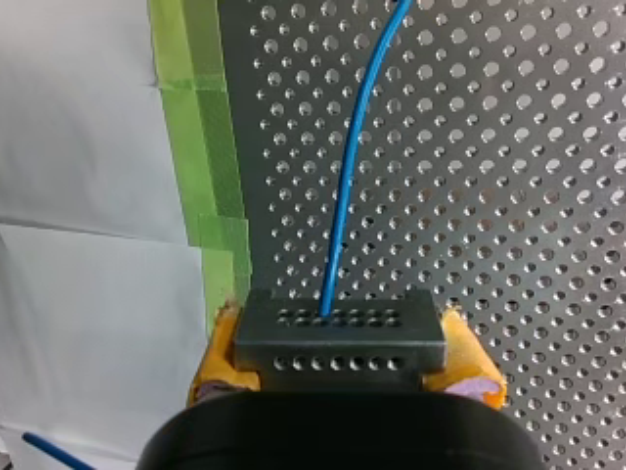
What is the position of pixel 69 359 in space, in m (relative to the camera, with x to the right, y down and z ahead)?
(-0.230, 0.118, 0.563)

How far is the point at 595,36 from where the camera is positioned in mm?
339

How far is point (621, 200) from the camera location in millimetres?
369

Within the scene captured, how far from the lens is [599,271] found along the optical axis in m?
0.39

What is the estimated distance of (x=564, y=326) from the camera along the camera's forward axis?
15.99 inches

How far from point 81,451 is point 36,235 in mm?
247

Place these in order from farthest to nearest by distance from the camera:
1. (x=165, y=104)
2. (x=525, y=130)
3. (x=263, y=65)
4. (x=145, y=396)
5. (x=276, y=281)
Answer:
(x=145, y=396)
(x=276, y=281)
(x=165, y=104)
(x=263, y=65)
(x=525, y=130)

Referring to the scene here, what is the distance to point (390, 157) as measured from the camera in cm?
39.5

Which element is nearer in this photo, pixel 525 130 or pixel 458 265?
pixel 525 130

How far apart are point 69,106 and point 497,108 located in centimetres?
30.8

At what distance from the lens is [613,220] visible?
373 millimetres

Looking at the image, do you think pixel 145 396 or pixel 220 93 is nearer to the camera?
pixel 220 93

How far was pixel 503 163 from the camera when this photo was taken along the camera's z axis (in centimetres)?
37.7

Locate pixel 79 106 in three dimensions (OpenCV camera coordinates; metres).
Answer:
(-0.173, -0.095, 0.446)

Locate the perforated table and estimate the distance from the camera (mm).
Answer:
(597, 194), 369 mm

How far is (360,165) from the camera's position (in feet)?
1.32

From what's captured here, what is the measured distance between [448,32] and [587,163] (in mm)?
119

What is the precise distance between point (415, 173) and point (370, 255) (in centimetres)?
6.9
